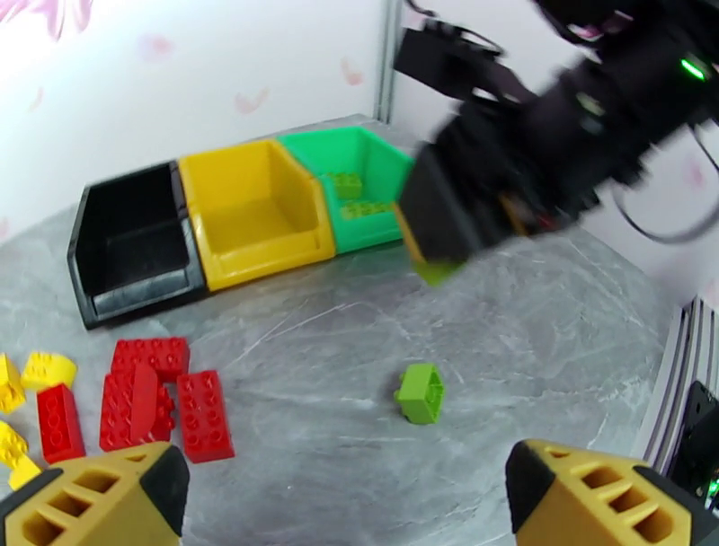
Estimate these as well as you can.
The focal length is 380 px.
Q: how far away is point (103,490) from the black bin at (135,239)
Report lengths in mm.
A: ~391 mm.
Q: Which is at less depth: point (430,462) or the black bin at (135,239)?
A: Point (430,462).
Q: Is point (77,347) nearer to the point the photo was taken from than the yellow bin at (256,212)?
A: Yes.
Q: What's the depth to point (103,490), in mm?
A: ~67 mm.
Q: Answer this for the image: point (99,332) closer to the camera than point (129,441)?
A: No.
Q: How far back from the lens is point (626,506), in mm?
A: ~52 mm.
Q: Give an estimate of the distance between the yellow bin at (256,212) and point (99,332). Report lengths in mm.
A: ~233 mm.
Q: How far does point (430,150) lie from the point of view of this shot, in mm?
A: ~170 mm.
